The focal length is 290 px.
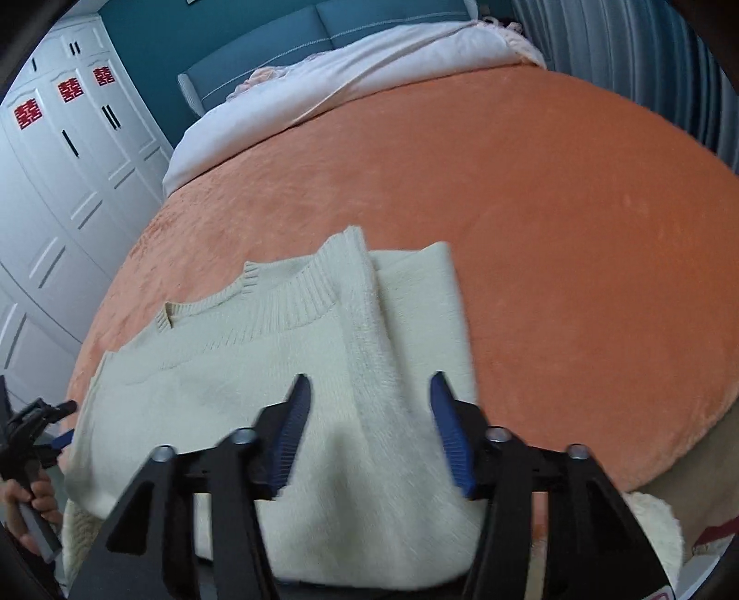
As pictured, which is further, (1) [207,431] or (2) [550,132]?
(2) [550,132]

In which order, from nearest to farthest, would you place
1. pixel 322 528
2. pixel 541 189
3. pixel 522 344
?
pixel 322 528 < pixel 522 344 < pixel 541 189

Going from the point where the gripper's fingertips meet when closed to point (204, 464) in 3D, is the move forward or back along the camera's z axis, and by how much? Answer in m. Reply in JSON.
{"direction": "back", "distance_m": 0.063}

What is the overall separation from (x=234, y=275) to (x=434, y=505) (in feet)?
1.091

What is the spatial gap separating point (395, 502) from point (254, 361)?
0.494 ft

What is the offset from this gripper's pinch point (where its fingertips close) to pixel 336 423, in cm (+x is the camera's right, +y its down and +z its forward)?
(-2.1, 2.9, 2.8)

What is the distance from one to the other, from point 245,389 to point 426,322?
0.142 metres

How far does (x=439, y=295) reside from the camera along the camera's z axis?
19.7 cm

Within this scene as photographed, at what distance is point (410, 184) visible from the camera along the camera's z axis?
1.086ft

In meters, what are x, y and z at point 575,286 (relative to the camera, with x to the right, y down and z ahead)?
(0.162, -0.019, 0.185)

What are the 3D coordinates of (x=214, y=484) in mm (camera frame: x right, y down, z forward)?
(-40, 45, 56)

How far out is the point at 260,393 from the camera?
190 millimetres

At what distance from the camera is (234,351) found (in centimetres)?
22.5

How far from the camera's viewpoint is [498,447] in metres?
0.071

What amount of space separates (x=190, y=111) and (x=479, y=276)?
2188 mm

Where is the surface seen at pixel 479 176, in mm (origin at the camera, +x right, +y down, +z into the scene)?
(132, -164, 304)

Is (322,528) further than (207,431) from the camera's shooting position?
No

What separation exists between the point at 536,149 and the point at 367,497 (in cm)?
44.8

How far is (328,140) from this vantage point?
0.554 metres

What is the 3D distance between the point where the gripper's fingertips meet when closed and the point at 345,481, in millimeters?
58

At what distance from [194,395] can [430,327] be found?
205 mm

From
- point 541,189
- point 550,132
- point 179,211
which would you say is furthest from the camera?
point 179,211

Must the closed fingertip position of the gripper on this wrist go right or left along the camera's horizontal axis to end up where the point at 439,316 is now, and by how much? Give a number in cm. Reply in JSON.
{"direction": "right", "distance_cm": 4.4}

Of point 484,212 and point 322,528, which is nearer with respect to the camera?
point 322,528

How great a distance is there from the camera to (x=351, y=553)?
109 millimetres

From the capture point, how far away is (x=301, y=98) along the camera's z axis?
742mm

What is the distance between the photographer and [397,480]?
0.123m
